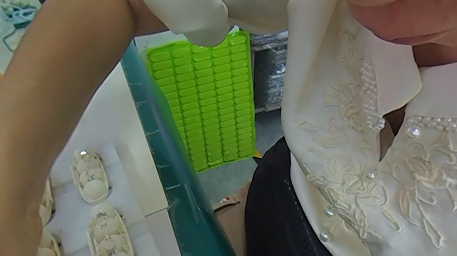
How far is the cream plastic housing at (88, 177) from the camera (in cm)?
26.0
